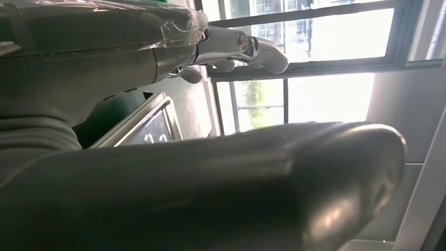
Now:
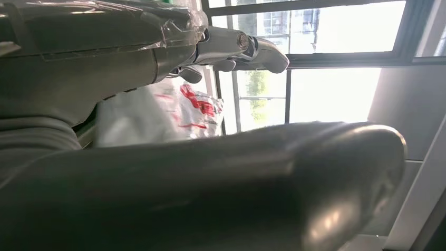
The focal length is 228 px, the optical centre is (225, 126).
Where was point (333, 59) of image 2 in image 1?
[328, 66]
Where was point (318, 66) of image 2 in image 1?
[314, 74]
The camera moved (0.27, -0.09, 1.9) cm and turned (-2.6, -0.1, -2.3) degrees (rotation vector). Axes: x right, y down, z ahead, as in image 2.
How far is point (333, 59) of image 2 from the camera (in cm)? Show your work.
Same point in image 1: (328, 66)
Lens distortion: small
With the camera's turn undone = (328, 66) rotated by (2.6, 0.1, 2.3) degrees = (332, 59)
Shift in x = 332 − 333 = -1 px, too small to triangulate
Estimated depth ≈ 198.9 cm
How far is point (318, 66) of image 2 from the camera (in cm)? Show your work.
Same point in image 1: (314, 74)
Lens distortion: small
With the camera's turn undone = (314, 74) rotated by (2.6, 0.1, 2.3) degrees = (318, 67)
Shift in y = 67 − 66 = 1 px, too small to triangulate
Estimated depth ≈ 202.1 cm
